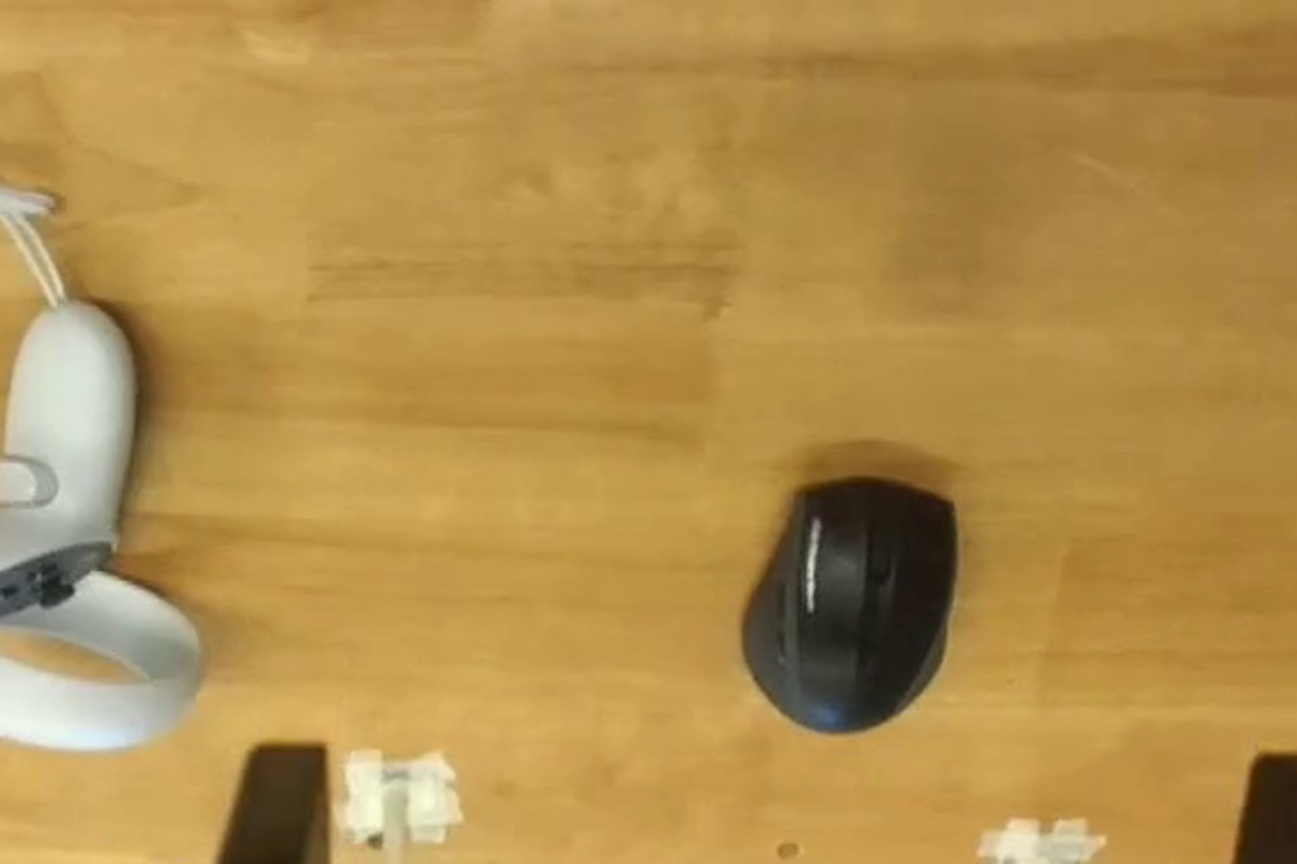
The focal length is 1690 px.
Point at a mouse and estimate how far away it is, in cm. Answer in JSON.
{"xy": [851, 609], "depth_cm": 56.6}
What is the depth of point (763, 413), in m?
0.559
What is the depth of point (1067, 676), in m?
0.617
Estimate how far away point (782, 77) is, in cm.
50.1
